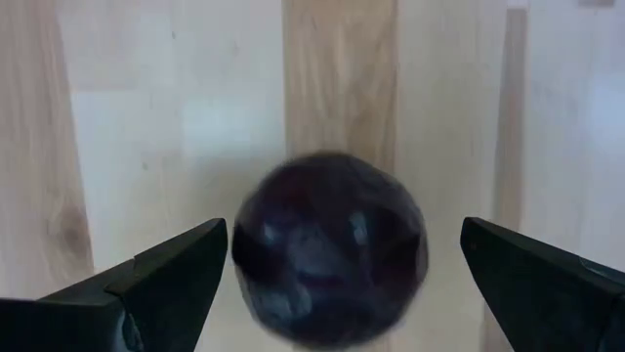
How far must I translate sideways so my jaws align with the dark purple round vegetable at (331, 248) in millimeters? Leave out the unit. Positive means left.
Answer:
6
